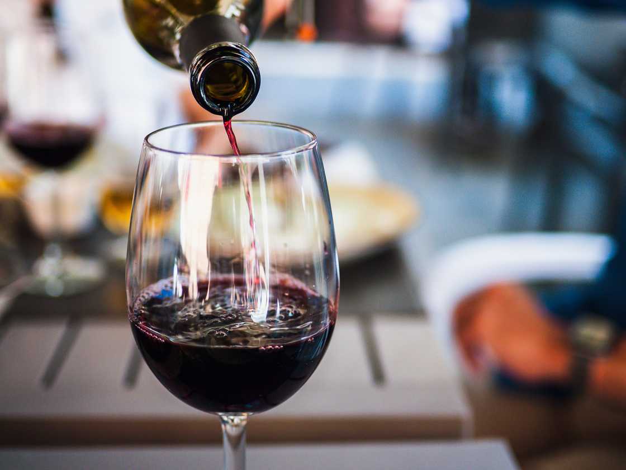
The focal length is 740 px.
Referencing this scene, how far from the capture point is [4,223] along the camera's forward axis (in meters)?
1.09

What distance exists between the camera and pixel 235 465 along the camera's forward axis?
17.8 inches

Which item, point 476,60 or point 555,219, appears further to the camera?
point 476,60

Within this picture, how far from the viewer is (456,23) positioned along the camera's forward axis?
553cm

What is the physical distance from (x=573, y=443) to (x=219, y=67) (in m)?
1.18

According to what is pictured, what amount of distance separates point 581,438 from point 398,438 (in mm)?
826

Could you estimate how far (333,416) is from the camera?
2.20 feet

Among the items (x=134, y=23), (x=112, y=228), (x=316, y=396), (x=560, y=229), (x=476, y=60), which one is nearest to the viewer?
(x=134, y=23)

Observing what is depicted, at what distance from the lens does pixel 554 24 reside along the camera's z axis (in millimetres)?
5387

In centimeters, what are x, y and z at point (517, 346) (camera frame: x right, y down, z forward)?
(41, 23, 150)

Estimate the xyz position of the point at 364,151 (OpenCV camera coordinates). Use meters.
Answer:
(0.33, -0.53, 4.75)

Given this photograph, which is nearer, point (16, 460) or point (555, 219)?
point (16, 460)

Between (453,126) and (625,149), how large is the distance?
261 centimetres

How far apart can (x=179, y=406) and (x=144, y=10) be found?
349mm

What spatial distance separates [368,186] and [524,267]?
57 centimetres

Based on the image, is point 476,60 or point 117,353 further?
point 476,60

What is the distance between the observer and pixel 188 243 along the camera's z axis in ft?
1.45

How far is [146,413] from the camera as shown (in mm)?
666

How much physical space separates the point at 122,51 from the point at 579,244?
1.12 metres

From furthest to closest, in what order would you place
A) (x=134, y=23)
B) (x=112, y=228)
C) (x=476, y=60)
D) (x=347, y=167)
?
(x=476, y=60) > (x=347, y=167) > (x=112, y=228) > (x=134, y=23)

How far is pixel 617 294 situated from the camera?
1505mm

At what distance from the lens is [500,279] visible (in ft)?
5.56

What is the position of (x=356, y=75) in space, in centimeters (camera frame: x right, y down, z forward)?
(36, -130, 602)
